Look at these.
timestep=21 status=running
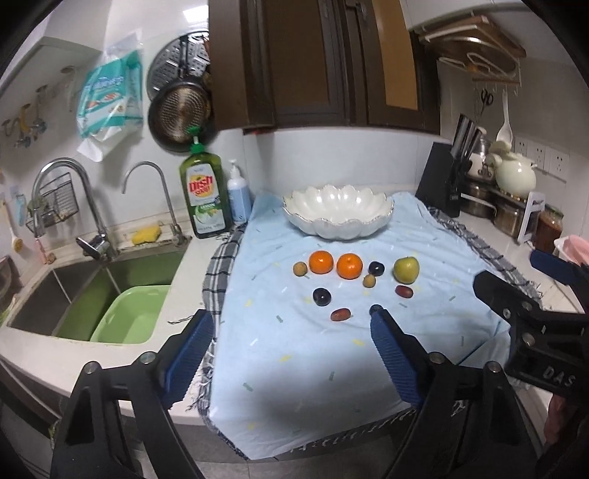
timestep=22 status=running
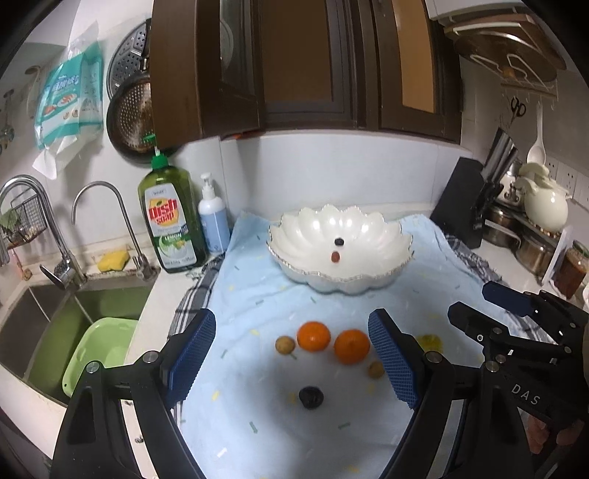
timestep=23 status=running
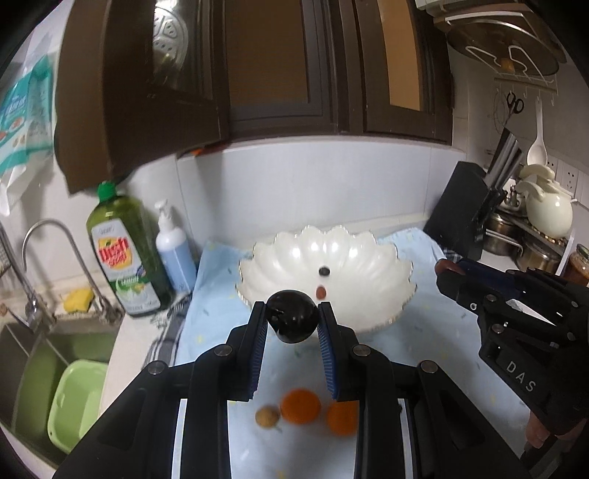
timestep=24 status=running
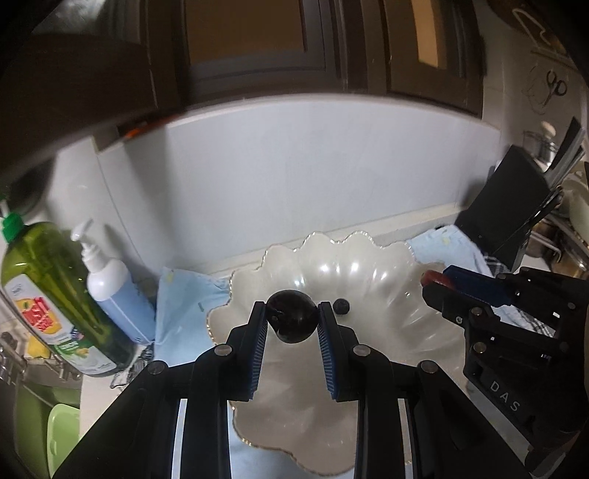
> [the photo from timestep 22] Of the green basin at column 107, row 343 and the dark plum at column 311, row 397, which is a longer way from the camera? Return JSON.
{"answer": "green basin"}
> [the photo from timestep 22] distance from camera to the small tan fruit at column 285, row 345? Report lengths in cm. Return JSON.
{"answer_cm": 28.0}
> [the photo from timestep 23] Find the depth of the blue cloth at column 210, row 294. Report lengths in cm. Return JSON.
{"answer_cm": 40.4}
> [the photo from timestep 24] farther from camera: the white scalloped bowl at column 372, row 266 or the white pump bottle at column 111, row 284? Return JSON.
{"answer": "white scalloped bowl"}
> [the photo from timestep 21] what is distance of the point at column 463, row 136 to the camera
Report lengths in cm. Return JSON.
{"answer_cm": 43.0}
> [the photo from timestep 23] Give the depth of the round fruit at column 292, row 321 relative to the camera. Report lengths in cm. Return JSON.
{"answer_cm": 10.9}
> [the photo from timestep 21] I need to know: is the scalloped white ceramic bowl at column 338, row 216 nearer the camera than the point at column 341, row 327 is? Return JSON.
{"answer": false}
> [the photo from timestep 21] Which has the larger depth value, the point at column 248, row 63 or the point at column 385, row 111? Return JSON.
{"answer": "point at column 385, row 111"}
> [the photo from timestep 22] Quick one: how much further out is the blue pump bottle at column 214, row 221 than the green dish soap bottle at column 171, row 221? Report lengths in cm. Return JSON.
{"answer_cm": 6.1}
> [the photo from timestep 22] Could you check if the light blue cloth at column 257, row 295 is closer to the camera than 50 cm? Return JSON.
{"answer": true}
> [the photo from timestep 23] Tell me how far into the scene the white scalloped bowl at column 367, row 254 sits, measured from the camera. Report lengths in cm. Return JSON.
{"answer_cm": 42.4}
